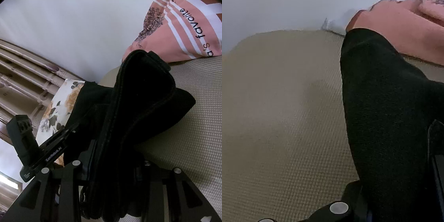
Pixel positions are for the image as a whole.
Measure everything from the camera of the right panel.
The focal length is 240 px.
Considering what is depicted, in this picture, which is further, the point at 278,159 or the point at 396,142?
the point at 278,159

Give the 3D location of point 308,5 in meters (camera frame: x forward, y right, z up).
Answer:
(0.491, -0.063, 0.223)

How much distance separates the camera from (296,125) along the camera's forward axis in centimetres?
27.3

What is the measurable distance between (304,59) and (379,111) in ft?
0.883

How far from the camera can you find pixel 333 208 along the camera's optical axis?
0.083 metres

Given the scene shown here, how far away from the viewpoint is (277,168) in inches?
9.38

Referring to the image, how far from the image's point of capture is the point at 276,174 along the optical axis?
23.3 centimetres

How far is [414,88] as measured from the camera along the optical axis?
12.7cm

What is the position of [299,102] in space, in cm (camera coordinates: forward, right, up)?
(29.8, -4.1, 0.9)

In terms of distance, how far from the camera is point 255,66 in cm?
37.5

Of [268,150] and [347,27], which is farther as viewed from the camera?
[347,27]

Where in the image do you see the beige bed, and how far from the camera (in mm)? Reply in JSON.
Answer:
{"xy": [246, 139], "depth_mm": 273}

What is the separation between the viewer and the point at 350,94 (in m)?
0.122

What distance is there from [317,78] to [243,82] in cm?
11.7

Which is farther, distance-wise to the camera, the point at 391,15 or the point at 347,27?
the point at 347,27

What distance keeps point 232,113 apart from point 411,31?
259mm

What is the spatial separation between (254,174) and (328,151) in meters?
0.083

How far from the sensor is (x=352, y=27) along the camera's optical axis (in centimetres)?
36.7
